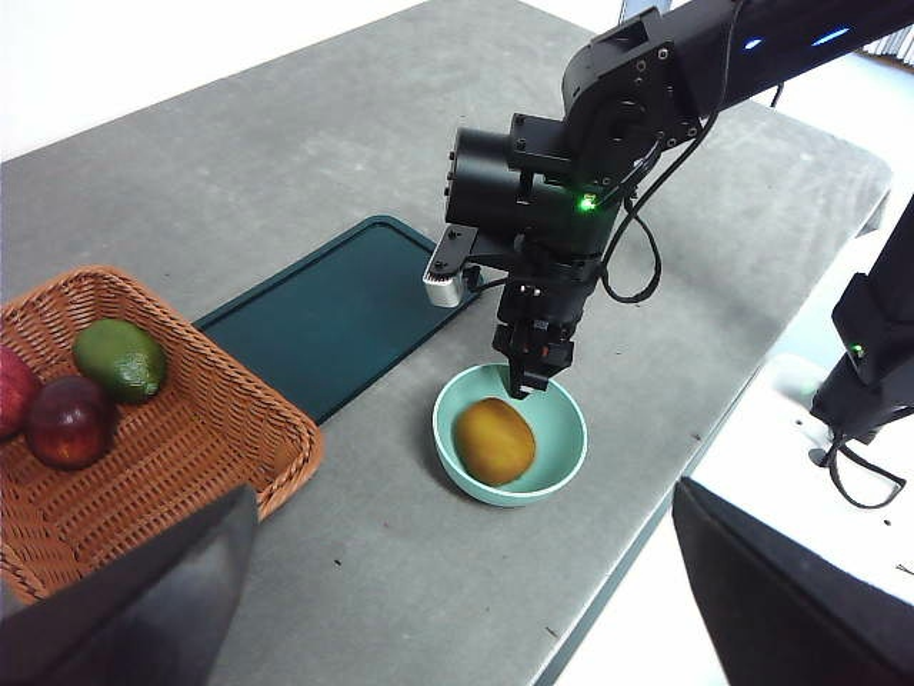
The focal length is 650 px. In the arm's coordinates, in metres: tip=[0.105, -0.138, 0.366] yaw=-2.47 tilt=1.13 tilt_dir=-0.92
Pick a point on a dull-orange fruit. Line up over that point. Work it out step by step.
Dull-orange fruit: at (496, 439)
Going straight down, the gripper lands: below the image
Gap right in the image ≈ 0.035 m
Gap up in the image ≈ 0.232 m
Image right, in the arm's axes = (cos(yaw), sin(yaw)) = (cos(-2.47), sin(-2.47)) = (-0.783, -0.622)
Image up, in the arm's axes = (-sin(yaw), cos(yaw)) = (0.622, -0.783)
Move = gap right · image right + gap up · image up = 0.035 · (-0.783, -0.622) + 0.232 · (0.622, -0.783) = (0.117, -0.203) m
Goal = tip + move = (0.105, -0.138) + (0.117, -0.203) = (0.222, -0.341) m
Length of the move = √(0.117² + (-0.203)²) = 0.234 m
Already lined up (within 0.02 m)? 0.234 ≥ 0.02, so no
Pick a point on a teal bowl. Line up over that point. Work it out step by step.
Teal bowl: at (560, 459)
Going straight down, the gripper lands: below the image
Gap right in the image ≈ 0.086 m
Gap up in the image ≈ 0.224 m
Image right, in the arm's axes = (cos(yaw), sin(yaw)) = (cos(-2.47), sin(-2.47)) = (-0.783, -0.622)
Image up, in the arm's axes = (-sin(yaw), cos(yaw)) = (0.622, -0.783)
Move = gap right · image right + gap up · image up = 0.086 · (-0.783, -0.622) + 0.224 · (0.622, -0.783) = (0.072, -0.229) m
Goal = tip + move = (0.105, -0.138) + (0.072, -0.229) = (0.177, -0.367) m
Length of the move = √(0.072² + (-0.229)²) = 0.240 m
Already lined up (within 0.02 m)? 0.240 ≥ 0.02, so no
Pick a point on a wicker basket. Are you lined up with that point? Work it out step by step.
Wicker basket: at (173, 456)
Going straight down, the gripper lands: below the image
Gap right in the image ≈ -0.215 m
Gap up in the image ≈ 0.225 m
Image right, in the arm's axes = (cos(yaw), sin(yaw)) = (cos(-2.47), sin(-2.47)) = (-0.783, -0.622)
Image up, in the arm's axes = (-sin(yaw), cos(yaw)) = (0.622, -0.783)
Move = gap right · image right + gap up · image up = -0.215 · (-0.783, -0.622) + 0.225 · (0.622, -0.783) = (0.308, -0.042) m
Goal = tip + move = (0.105, -0.138) + (0.308, -0.042) = (0.413, -0.180) m
Length of the move = √(0.308² + (-0.042)²) = 0.311 m
Lined up (within 0.02 m)? 0.311 ≥ 0.02, so no
